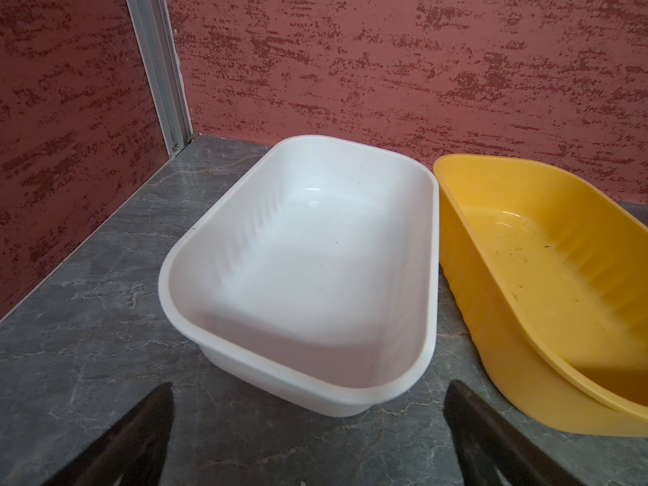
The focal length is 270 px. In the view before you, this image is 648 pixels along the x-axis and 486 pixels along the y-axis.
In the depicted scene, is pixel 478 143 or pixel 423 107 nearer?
pixel 423 107

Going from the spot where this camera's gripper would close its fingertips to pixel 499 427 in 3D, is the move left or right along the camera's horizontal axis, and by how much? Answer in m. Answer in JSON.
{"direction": "right", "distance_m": 0.052}

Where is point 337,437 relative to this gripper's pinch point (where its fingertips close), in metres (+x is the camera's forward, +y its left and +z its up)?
(0.075, -0.014, -0.061)

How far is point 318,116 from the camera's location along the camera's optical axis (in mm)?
415

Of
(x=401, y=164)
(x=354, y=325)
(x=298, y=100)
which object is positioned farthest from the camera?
(x=298, y=100)

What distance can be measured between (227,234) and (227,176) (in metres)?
0.155

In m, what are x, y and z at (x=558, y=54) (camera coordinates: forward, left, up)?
(0.336, -0.274, 0.207)

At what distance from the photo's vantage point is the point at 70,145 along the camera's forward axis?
10.92 inches

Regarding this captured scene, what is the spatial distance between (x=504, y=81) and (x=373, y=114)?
0.538 ft

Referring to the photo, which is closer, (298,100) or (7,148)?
(7,148)

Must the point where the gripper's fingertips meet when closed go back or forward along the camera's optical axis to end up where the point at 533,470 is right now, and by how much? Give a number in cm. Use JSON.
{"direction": "back", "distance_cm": 3.2}

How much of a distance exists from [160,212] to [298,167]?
15.8cm

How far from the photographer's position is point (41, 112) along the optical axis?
0.244m

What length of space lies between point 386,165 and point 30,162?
34.8 centimetres

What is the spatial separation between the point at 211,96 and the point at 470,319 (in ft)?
1.443

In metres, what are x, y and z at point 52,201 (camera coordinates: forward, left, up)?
(0.268, 0.282, 0.041)

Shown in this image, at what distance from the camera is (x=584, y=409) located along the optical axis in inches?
6.06

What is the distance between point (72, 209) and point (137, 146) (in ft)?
0.417

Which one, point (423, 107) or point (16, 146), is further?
point (423, 107)

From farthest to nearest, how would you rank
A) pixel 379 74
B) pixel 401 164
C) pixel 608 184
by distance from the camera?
pixel 608 184
pixel 379 74
pixel 401 164

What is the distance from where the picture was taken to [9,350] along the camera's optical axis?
0.580 ft

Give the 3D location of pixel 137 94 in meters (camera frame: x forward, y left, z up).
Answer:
(0.360, 0.257, 0.191)

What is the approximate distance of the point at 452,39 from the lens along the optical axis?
0.336m

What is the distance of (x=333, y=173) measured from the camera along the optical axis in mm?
321

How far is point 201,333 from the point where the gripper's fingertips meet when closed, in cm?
6.8

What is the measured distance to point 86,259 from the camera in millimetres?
235

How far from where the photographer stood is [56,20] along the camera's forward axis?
0.245m
